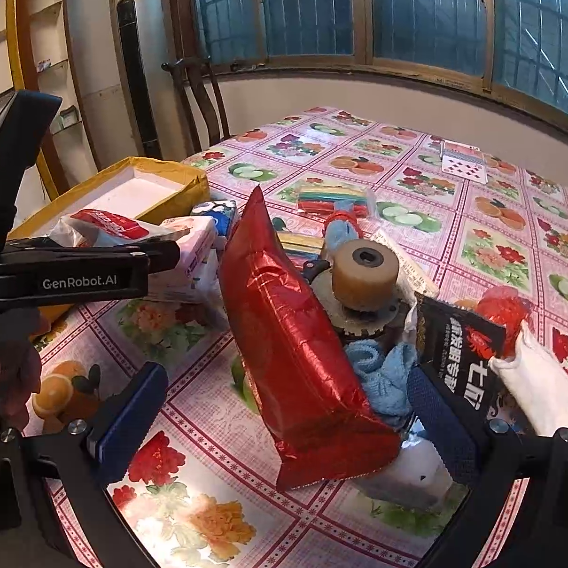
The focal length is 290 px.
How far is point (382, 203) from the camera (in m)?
0.339
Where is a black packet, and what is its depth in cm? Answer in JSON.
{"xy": [456, 342], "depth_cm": 13.3}
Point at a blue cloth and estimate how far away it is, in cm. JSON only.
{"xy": [381, 373], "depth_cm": 14.3}
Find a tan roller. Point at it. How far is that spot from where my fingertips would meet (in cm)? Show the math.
Where the fingertips would meet: at (288, 360), depth ≈ 12.9 cm
Tan roller: at (365, 268), depth ≈ 13.1 cm
Forward = object depth - fingertip depth = 13.1 - 12.9 = 0.2 cm
Right of the fingertips ≈ 3.6 cm
Down from the fingertips ≈ -4.2 cm
Distance = √(forward² + right² + down²) = √(0.2² + 3.6² + (-4.2)²) = 5.5 cm
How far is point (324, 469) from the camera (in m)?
0.112
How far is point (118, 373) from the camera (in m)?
0.188
